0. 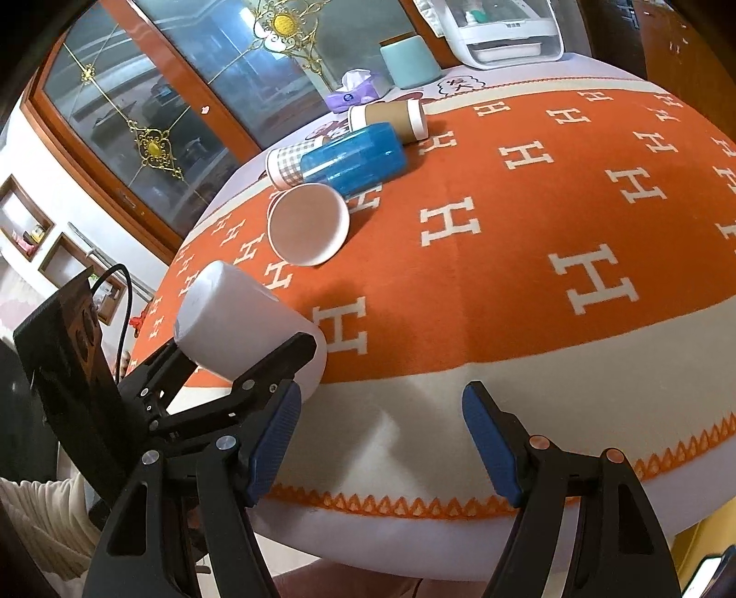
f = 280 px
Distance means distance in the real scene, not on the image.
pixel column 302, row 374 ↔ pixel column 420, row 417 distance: 0.078 m
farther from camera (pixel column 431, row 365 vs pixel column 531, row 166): Pixel column 531, row 166
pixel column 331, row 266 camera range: 0.245 m
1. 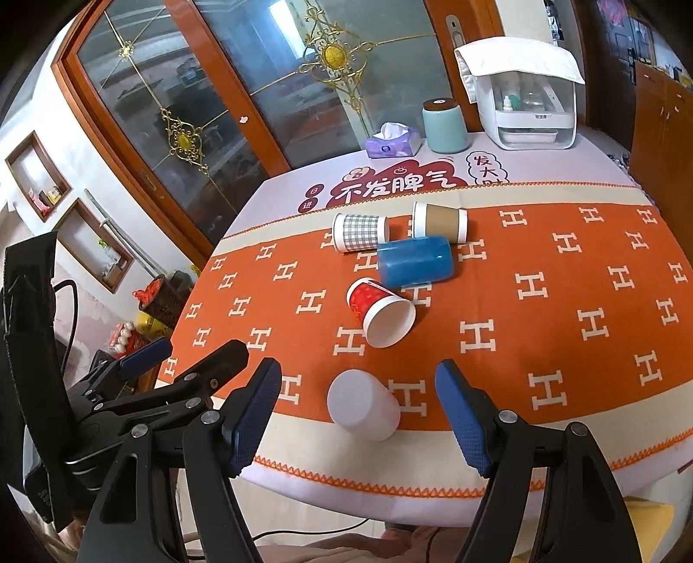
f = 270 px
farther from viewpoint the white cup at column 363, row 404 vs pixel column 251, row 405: The white cup at column 363, row 404
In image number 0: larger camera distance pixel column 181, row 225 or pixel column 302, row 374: Pixel column 181, row 225
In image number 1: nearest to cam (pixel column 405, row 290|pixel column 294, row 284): Pixel column 405, row 290
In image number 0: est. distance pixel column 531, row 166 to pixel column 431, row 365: 0.200 m
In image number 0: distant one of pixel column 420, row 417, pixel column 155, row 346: Pixel column 155, row 346
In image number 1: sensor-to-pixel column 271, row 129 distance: 0.767 m
